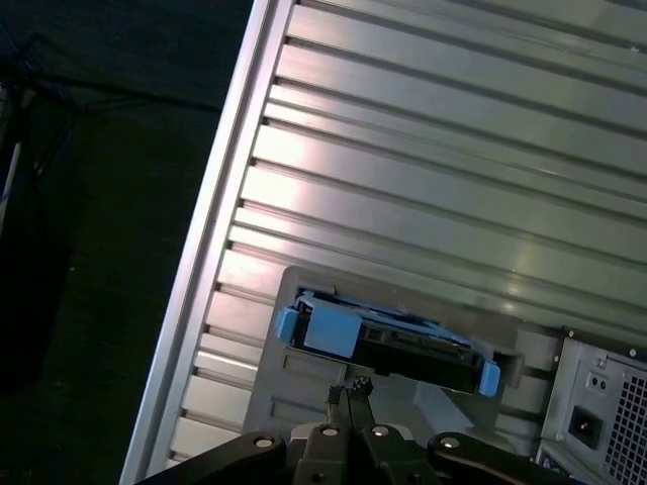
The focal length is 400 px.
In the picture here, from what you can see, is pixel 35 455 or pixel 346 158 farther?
pixel 35 455

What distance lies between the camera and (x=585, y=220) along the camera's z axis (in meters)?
0.365

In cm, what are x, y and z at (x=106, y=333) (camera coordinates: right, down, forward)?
(-63.9, 25.6, 116.7)

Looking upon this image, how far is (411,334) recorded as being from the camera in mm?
214

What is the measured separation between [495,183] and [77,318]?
1.225 meters

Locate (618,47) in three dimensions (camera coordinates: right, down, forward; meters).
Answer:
(0.272, -0.184, 0.366)

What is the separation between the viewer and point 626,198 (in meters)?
0.365

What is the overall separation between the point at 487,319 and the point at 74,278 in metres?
1.204

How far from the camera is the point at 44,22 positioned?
3.964ft

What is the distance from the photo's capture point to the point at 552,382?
0.361 metres

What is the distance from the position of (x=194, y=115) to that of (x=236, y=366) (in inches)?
39.68

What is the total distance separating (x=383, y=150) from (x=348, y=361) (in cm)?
22.2

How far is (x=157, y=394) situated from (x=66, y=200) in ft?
3.492

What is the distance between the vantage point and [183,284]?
0.364 metres

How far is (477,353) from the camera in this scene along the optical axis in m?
0.211

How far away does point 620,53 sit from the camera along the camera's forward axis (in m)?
0.366

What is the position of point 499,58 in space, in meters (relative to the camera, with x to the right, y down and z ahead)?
(0.164, -0.175, 0.368)

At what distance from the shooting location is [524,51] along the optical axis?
0.367m

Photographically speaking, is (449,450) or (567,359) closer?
(449,450)

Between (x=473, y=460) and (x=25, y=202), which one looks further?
(x=25, y=202)

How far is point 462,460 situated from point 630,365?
273 millimetres

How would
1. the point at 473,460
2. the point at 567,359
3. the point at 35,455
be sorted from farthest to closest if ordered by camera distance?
the point at 35,455 → the point at 567,359 → the point at 473,460

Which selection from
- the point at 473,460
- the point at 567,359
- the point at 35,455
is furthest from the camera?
the point at 35,455
